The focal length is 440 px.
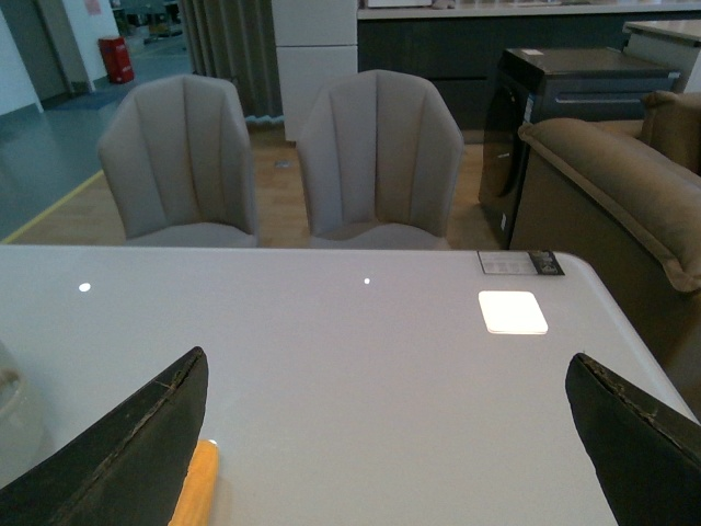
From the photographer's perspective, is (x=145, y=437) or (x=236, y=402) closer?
(x=145, y=437)

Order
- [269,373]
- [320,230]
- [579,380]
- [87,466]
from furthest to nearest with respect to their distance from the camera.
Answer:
[320,230] → [269,373] → [579,380] → [87,466]

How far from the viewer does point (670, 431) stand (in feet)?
0.24

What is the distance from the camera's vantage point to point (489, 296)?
70.9 centimetres

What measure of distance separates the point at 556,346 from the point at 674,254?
1.729 feet

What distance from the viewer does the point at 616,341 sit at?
0.62 meters

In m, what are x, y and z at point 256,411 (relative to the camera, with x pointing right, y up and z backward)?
(-0.111, -0.169, -0.513)

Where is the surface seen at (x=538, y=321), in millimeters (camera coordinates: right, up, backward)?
(283, -81, -657)

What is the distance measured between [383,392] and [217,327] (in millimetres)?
273

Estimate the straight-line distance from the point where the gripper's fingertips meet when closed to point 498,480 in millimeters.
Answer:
418

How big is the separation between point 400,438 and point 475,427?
0.09m

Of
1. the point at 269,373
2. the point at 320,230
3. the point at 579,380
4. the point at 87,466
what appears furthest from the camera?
the point at 320,230

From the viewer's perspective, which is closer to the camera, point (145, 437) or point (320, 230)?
point (145, 437)

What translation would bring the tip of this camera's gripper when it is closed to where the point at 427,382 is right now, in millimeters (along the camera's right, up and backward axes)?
(90, -124, -455)

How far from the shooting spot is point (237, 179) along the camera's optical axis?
1220 mm

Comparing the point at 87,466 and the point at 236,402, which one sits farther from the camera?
the point at 236,402

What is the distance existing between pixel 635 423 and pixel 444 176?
111.1 centimetres

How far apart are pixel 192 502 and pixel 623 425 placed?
0.38 meters

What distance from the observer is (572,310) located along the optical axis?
0.68 metres

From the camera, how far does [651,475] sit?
2.99 inches

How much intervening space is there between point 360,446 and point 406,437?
53mm

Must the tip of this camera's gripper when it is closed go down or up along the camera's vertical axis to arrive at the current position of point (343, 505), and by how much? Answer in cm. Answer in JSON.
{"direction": "down", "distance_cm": 20.6}

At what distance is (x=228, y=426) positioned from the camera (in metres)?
0.49

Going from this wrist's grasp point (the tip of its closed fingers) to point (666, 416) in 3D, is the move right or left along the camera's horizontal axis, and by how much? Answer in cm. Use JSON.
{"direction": "right", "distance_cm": 4.8}

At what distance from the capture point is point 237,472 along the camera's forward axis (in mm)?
442

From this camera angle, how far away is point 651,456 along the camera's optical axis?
76 mm

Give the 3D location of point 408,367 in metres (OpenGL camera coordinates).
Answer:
(0.076, -0.132, -0.579)
